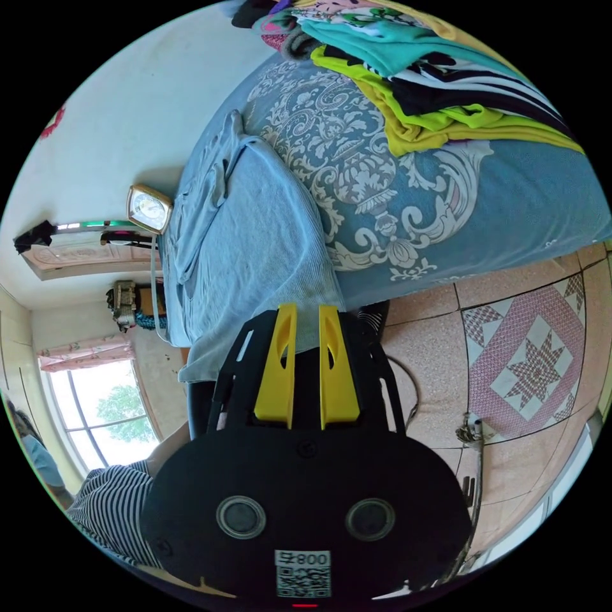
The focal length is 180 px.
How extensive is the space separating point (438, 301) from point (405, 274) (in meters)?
0.623

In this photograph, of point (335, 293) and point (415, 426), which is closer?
point (335, 293)

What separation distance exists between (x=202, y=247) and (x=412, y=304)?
2.995 ft

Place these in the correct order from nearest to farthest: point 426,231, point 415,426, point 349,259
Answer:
point 426,231 → point 349,259 → point 415,426

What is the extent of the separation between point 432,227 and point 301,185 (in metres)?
0.198

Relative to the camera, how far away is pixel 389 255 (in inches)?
7.80

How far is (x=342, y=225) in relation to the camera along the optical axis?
21.0 centimetres

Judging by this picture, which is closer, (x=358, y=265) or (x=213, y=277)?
(x=358, y=265)

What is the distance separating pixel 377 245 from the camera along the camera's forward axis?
0.636 feet

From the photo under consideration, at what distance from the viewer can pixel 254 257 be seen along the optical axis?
1.098 ft

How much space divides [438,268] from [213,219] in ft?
2.005

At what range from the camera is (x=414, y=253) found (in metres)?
0.185

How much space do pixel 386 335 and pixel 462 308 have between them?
0.390m

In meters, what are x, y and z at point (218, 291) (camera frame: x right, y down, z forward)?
(-0.241, -0.056, 0.448)

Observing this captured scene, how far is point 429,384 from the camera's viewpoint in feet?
2.361

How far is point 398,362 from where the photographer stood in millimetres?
821

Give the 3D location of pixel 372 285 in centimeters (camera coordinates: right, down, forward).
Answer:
(9.8, -3.9, 26.0)

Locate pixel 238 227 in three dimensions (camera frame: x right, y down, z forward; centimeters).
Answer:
(-16.8, -20.0, 38.2)

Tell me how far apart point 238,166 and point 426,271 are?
1.724ft

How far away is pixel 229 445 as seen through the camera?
4.4 cm

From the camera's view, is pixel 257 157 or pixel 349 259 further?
pixel 257 157

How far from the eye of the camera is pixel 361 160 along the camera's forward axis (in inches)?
7.20

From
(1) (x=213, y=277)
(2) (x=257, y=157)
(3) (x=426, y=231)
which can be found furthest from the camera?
(1) (x=213, y=277)
